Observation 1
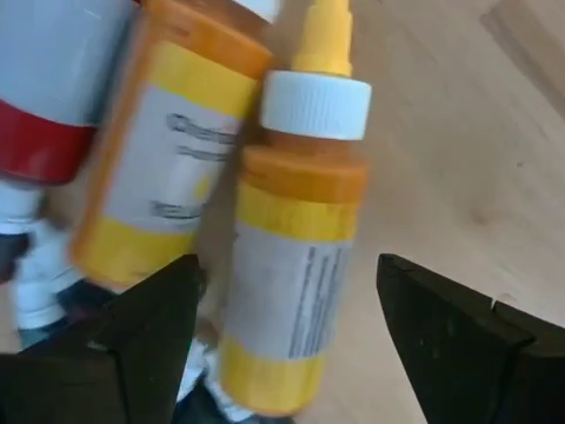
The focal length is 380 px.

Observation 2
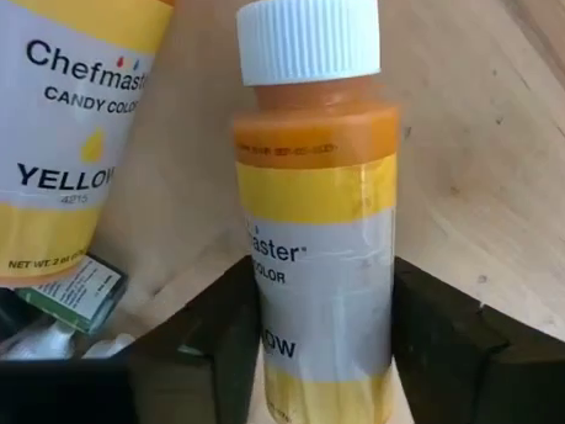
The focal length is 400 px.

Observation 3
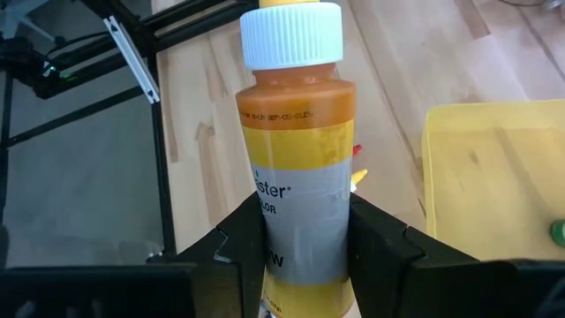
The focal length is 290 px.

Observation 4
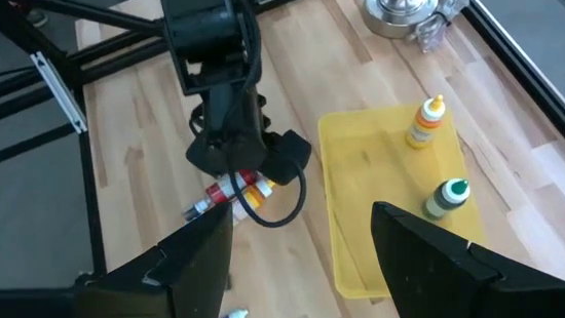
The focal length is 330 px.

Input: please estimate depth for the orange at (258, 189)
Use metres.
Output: ~0.505 m
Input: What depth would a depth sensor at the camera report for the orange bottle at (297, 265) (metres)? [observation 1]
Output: ~0.099 m
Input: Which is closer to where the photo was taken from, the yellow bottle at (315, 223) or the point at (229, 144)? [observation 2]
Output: The yellow bottle at (315, 223)
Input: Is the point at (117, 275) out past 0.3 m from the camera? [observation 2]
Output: No
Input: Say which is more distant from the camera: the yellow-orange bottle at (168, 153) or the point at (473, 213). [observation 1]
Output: The point at (473, 213)
